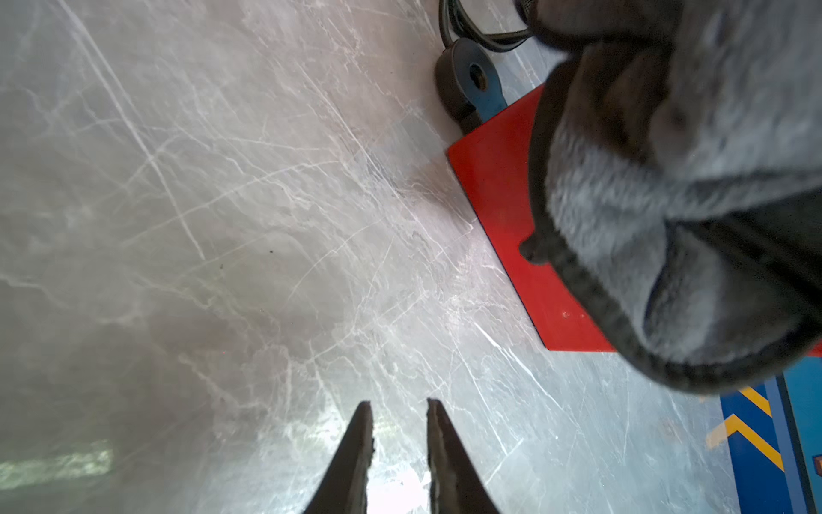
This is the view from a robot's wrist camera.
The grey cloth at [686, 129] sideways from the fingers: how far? right by 5.8 centimetres
